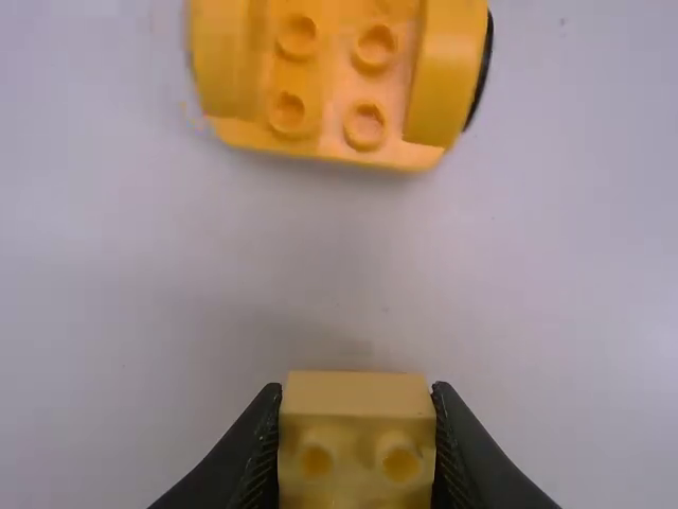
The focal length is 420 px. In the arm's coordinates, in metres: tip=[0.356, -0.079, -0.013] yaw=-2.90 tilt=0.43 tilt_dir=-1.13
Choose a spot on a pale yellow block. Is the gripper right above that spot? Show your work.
Pale yellow block: pixel (356, 424)
Going straight down, the gripper lands at: (350, 408)
Error right in the image ≈ 0.002 m
Error up in the image ≈ 0.000 m
Image right, in the arm's axes = (cos(yaw), sin(yaw)) = (cos(-2.90), sin(-2.90)) = (-0.971, -0.239)
Image up, in the arm's axes = (-sin(yaw), cos(yaw)) = (0.239, -0.971)
Move = error right × image right + error up × image up = 0.002 × (-0.971, -0.239) + 0.000 × (0.239, -0.971) = (-0.002, 0.000) m
Target = tip + move = (0.356, -0.079) + (-0.002, 0.000) = (0.354, -0.079) m
Length of the move = √((-0.002)² + 0.000²) = 0.002 m
Lined up (within 0.02 m)? 0.002 < 0.02, so yes
